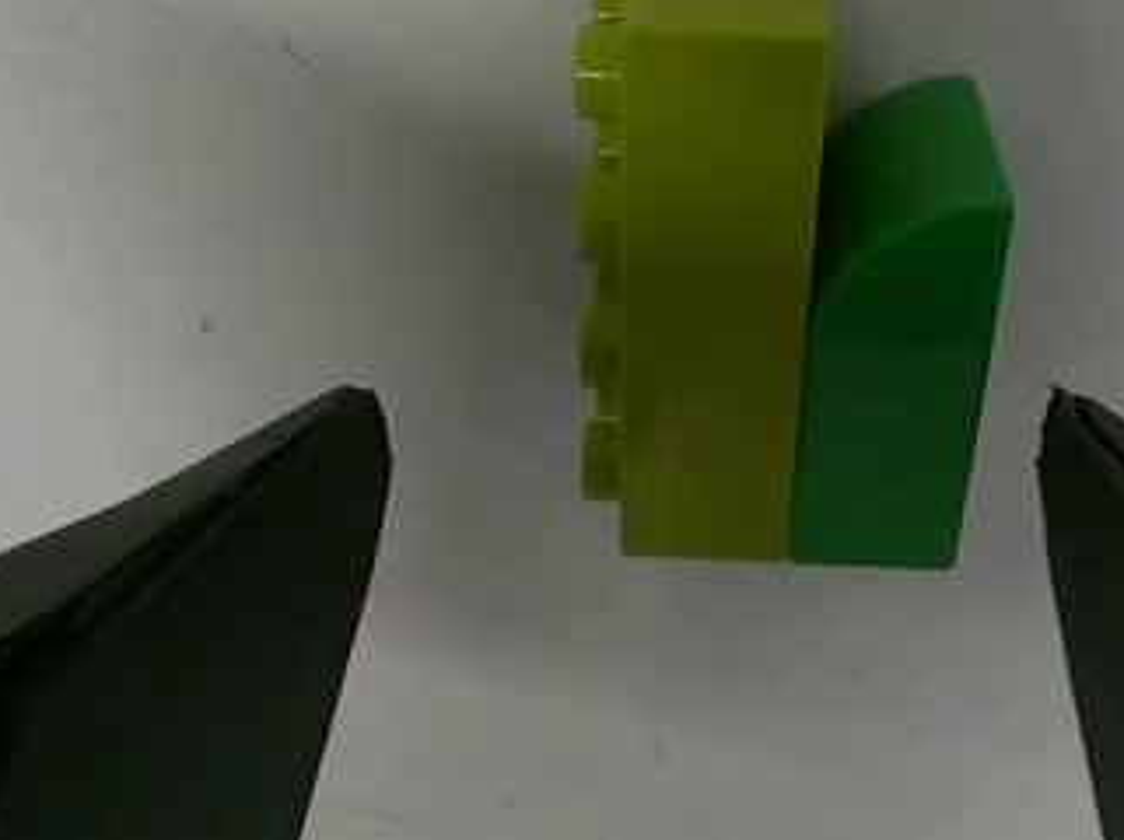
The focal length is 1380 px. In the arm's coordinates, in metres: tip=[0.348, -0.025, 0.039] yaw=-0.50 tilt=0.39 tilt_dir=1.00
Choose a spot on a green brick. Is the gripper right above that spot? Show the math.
Green brick: at (901, 327)
Going straight down, the gripper lands at: (709, 421)
Offset right in the image ≈ 0.019 m
Offset up in the image ≈ 0.015 m
Image right, in the arm's axes = (cos(yaw), sin(yaw)) = (cos(-0.50), sin(-0.50)) = (0.878, -0.479)
Image up, in the arm's axes = (-sin(yaw), cos(yaw)) = (0.479, 0.878)
Move = offset right · image right + offset up · image up = 0.019 · (0.878, -0.479) + 0.015 · (0.479, 0.878) = (0.024, 0.004) m
New position = tip + move = (0.348, -0.025) + (0.024, 0.004) = (0.372, -0.021) m
Distance to move = √(0.024² + 0.004²) = 0.024 m
Lined up (within 0.02 m)? 0.024 ≥ 0.02, so no
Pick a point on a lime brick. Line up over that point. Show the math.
Lime brick: at (716, 243)
Going straight down, the gripper lands at: (709, 421)
Offset right in the image ≈ 0.001 m
Offset up in the image ≈ 0.025 m
Image right, in the arm's axes = (cos(yaw), sin(yaw)) = (cos(-0.50), sin(-0.50)) = (0.878, -0.479)
Image up, in the arm's axes = (-sin(yaw), cos(yaw)) = (0.479, 0.878)
Move = offset right · image right + offset up · image up = 0.001 · (0.878, -0.479) + 0.025 · (0.479, 0.878) = (0.013, 0.021) m
New position = tip + move = (0.348, -0.025) + (0.013, 0.021) = (0.361, -0.004) m
Distance to move = √(0.013² + 0.021²) = 0.025 m
Lined up already (within 0.02 m)? 0.025 ≥ 0.02, so no
